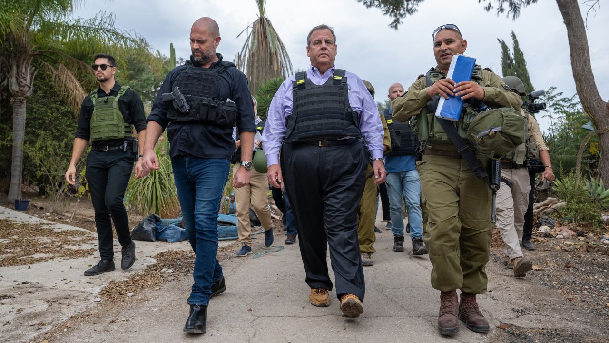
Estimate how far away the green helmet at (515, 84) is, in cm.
540.6
